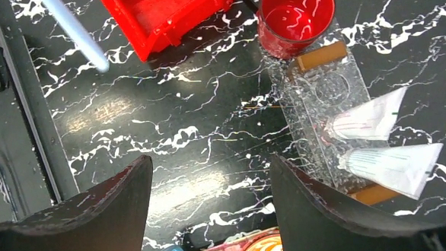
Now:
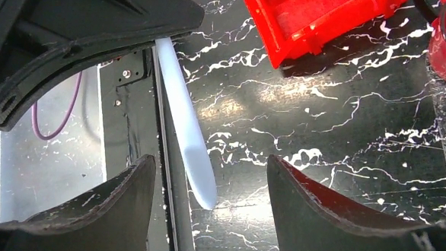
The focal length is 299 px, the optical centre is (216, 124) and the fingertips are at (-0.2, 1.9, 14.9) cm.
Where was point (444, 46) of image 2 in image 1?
[266, 30]
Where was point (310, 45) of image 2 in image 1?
[170, 38]
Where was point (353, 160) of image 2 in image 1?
[222, 128]
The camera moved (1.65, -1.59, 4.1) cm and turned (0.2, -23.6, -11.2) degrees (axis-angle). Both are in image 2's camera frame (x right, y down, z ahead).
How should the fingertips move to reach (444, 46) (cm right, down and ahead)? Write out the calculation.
Same point in image 1: (266, 30)
Lens distortion: small, but the parallax is too slight for a reliable depth
Depth ≈ 26.2 cm
Right of the camera ≈ 20.3 cm
Down from the camera ≈ -7.0 cm
From the fingertips = (right, down, depth) − fingertips = (20.3, -7.0, 26.2) − (-0.2, 1.9, 14.9) = (20.5, -8.9, 11.3) cm
Between the fingers? no
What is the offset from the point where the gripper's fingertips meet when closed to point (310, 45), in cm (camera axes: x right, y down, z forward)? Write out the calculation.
Same point in image 1: (170, 38)
Lens distortion: small
Without the rotation = (170, 38) rotated by (-0.2, 23.6, 11.2) degrees = (313, 41)
Disparity in y = 41 − 45 = -4 px, too small to triangulate
Depth ≈ 34.8 cm
Right of the camera ≈ 11.1 cm
Down from the camera ≈ -9.3 cm
From the fingertips = (right, down, depth) − fingertips = (11.1, -9.3, 34.8) − (-0.2, 1.9, 14.9) = (11.3, -11.2, 19.9) cm
Between the fingers? no
